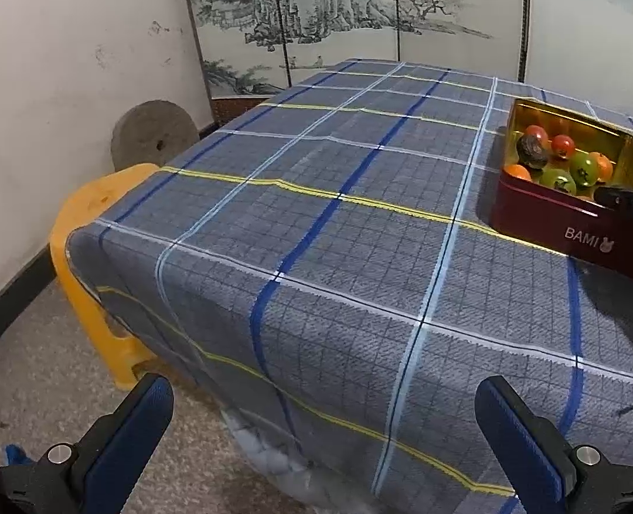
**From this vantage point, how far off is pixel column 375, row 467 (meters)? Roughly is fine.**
It's 0.23 m away.

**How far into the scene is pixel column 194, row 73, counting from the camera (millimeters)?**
I'd say 1624 mm.

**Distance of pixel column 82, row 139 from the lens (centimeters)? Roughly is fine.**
I'd estimate 124 cm.

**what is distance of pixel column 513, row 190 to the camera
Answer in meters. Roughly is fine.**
Somewhere near 0.24 m.

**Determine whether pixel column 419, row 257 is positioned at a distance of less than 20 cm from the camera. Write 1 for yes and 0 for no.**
0

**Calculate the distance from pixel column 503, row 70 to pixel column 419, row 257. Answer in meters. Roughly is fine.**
Somewhere around 0.98 m.

